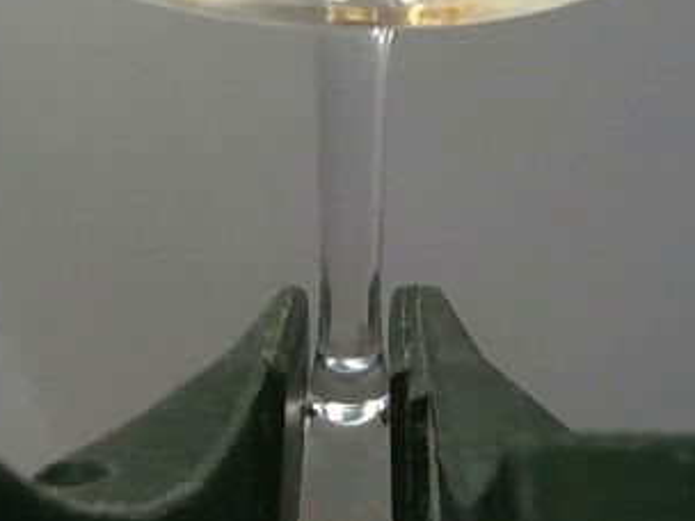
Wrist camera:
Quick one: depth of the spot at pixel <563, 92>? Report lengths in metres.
0.544 metres
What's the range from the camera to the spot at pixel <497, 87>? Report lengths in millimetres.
569 millimetres
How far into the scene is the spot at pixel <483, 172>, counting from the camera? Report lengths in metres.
0.600 metres
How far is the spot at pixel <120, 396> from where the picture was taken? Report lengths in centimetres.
93.7 centimetres
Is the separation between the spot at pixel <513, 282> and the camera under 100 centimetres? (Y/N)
Y
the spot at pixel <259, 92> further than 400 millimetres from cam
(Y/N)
Y
